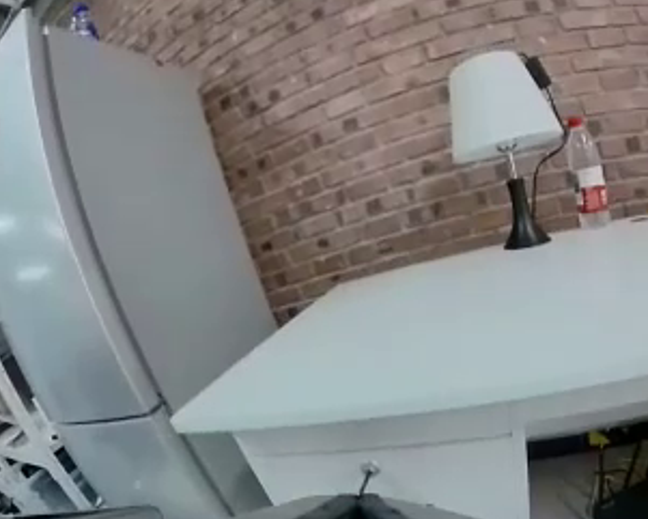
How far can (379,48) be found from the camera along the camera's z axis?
827mm

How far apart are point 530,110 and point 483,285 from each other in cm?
31.8

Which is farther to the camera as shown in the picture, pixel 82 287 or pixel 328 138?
pixel 328 138

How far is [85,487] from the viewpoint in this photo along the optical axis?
96.2cm

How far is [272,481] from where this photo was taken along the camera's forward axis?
1.101ft

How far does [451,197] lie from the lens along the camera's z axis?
2.713ft

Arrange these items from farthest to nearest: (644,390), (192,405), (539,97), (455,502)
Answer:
(539,97) > (192,405) > (455,502) > (644,390)

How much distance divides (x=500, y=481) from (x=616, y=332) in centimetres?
17.9

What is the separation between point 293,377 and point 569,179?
2.748 ft

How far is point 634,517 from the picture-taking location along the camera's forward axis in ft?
1.351

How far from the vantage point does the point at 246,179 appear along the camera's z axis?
1.022 meters

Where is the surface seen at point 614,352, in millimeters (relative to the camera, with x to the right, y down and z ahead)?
(194, 53, 162)

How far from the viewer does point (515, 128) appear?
475 mm

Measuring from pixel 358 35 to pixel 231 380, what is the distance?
0.912 meters

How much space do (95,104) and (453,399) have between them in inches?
32.07

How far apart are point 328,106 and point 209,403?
0.831 meters

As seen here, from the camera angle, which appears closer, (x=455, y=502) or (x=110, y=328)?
(x=455, y=502)

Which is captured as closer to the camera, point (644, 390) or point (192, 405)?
point (644, 390)

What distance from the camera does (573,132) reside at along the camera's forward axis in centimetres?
53.1

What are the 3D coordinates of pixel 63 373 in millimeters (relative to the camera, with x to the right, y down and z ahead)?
(-572, 214, 583)

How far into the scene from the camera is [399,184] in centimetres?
86.9

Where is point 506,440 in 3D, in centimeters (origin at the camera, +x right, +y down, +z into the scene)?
(16.2, 15.5, 22.9)

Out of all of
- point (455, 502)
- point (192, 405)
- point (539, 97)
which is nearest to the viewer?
point (455, 502)
